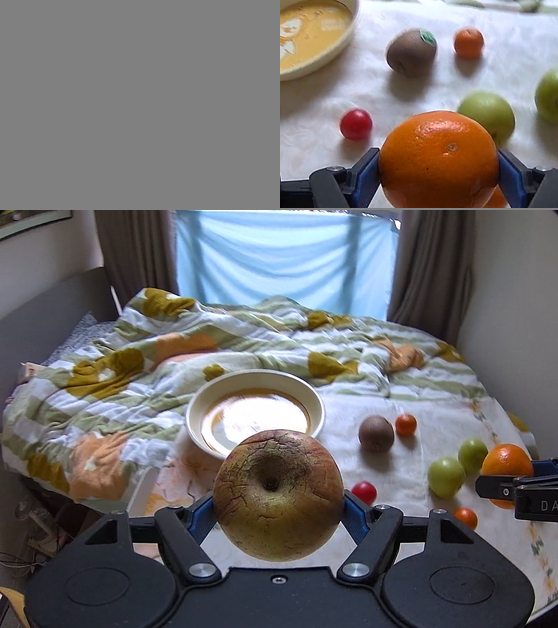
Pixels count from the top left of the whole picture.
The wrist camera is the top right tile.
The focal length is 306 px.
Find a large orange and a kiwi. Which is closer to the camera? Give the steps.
Large orange: pixel (438, 166), depth ~ 11.0 cm
Kiwi: pixel (411, 52), depth ~ 31.5 cm
Comparison: 11.0 < 31.5
Closer: large orange
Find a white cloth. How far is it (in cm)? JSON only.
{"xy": [515, 27], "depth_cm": 38.1}
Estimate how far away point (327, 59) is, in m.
0.33
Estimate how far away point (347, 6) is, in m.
0.41
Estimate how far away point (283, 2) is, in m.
0.42
